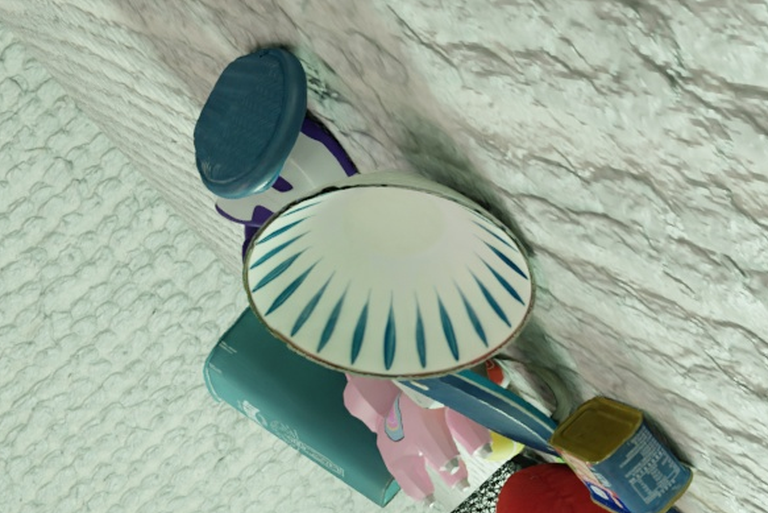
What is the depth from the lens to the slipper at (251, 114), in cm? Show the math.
Opposite edges: (287, 50), (215, 196)
Real span across the line of sight ≈ 11.2 cm
Span in the image = √((287 - 215)² + (196 - 50)²) = 163 px
Focal length ≈ 1210 px
Distance = focal length · real span / span in the image = 1210 · 11.2 / 163 = 83.1 cm
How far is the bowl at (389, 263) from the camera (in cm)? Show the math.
Opposite edges: (242, 280), (533, 280)
Real span across the line of sight ≈ 18.1 cm
Span in the image = 533 - 242 = 291 px
Distance = focal length · real span / span in the image = 1210 · 18.1 / 291 = 75.3 cm
